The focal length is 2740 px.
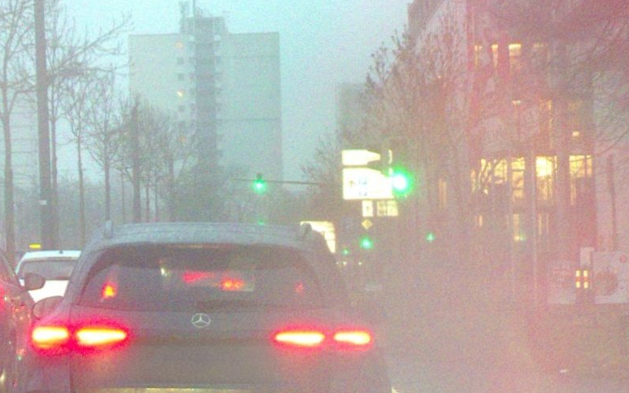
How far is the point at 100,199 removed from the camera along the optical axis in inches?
502

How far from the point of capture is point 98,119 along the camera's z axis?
12718mm

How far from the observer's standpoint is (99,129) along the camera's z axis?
12711mm

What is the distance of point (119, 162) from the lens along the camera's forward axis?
42.0ft

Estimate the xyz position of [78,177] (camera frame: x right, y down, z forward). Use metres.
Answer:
(-1.10, -0.09, 12.76)

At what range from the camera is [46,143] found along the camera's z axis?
1283 cm

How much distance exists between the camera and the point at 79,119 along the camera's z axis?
41.6 ft

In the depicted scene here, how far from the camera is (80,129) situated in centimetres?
1273

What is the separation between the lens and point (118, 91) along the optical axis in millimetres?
12701

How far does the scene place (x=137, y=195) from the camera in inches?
502
